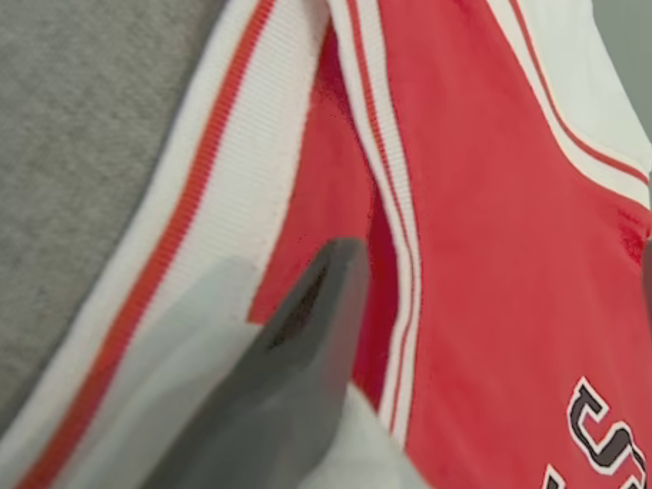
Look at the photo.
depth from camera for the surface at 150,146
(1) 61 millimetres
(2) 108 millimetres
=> 2
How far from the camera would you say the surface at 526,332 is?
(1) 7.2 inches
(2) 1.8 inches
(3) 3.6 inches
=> 1
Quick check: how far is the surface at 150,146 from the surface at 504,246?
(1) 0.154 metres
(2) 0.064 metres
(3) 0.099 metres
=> 3
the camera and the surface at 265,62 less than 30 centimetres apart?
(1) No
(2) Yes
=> 2
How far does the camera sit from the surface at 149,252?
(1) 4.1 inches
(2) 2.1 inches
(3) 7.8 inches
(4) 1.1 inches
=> 1
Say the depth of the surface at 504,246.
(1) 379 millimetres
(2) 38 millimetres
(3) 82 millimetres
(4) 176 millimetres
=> 4
